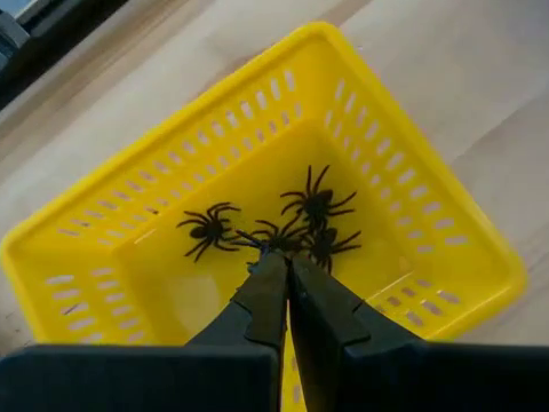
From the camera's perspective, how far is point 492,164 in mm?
175

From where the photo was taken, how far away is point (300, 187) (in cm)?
18.1

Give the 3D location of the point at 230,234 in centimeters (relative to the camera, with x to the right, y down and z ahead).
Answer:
(-2.2, 1.4, 18.1)

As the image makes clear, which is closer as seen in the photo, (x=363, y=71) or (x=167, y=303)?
(x=363, y=71)

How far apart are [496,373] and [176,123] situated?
4.86 inches

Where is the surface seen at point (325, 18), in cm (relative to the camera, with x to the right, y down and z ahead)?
(2.6, -9.7, 19.3)

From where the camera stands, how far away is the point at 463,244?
0.129 meters

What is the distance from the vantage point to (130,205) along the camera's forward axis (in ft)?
0.529

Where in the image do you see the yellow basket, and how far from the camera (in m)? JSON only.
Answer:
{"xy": [116, 218], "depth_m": 0.162}

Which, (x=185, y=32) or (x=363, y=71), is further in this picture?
(x=185, y=32)

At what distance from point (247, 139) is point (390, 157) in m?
0.064

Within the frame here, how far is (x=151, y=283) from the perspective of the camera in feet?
0.600

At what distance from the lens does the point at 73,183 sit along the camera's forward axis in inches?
7.83

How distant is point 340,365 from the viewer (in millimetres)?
62

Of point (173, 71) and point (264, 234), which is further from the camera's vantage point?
point (173, 71)

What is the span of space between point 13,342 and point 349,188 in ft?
0.641

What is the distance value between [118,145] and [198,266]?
8.1 cm

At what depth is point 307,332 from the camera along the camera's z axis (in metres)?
0.081
